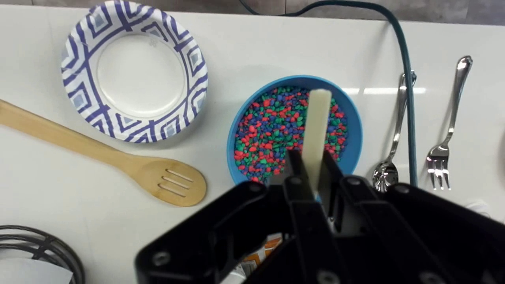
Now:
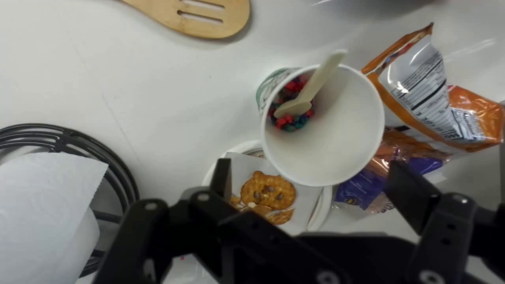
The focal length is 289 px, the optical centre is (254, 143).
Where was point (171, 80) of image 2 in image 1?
[138, 219]
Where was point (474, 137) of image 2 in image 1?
out of view
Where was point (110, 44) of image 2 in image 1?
[105, 191]
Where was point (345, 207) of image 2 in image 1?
out of view
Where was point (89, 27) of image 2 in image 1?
[95, 178]
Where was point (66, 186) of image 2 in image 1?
out of view
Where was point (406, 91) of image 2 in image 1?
hidden
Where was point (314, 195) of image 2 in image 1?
out of view
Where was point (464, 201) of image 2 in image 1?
on the gripper
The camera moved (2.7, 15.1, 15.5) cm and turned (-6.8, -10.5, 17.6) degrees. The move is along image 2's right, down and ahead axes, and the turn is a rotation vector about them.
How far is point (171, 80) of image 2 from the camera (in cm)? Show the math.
In image 1: (138, 219)
Lens distortion: small
Corrected for the turn = (138, 219) rotated by (6.8, 10.5, -17.6) degrees = (218, 202)
Parallax in y = 202 - 80 = 122 px
Pixels from centre = 202 - 143 = 59 px
Depth = (focal length * move down - pixels from centre * move ahead) / parallax = (289 * 15.1 - 59 * 15.5) / 122 = (4363.9 - 914.5) / 122 = 3449.4 / 122 = 28.3 cm
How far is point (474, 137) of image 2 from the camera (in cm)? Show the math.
In image 1: out of view, so can't triangulate
Depth by eye: about 27.3 cm
